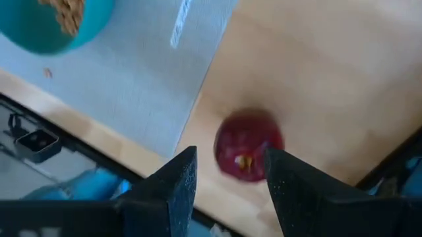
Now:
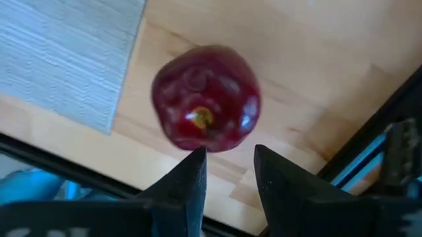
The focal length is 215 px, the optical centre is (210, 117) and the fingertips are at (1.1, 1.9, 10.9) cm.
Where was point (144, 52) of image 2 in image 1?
[199, 112]
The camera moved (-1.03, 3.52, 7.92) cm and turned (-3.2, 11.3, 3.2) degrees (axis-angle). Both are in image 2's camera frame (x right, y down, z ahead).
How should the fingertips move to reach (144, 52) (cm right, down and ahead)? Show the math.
In image 1: (199, 112)
Lens distortion: small
Without the rotation = (199, 112) rotated by (3.2, -11.3, -3.2) degrees = (155, 101)
Shift in y = 101 - 52 = 49 px
Pixels from centre = 101 - 117 = -16 px
Depth = (focal length * move down - pixels from centre * move ahead) / shift = (215 * 3.52 - (-16) * 7.92) / 49 = (756.8 - (-126.72)) / 49 = 883.52 / 49 = 18.0 cm
Right of the camera = (x - centre x) * depth / focal length = (144 - 210) * 18.0 / 215 = -5.5 cm
Down from the camera = (y - centre y) * depth / focal length = (52 - 117) * 18.0 / 215 = -5.4 cm
Offset = (right, down, depth) - fingertips = (-5.5, -5.4, 18.0) - (1.1, 1.9, 10.9) = (-6.6, -7.3, 7.1) cm
Between the fingers? no
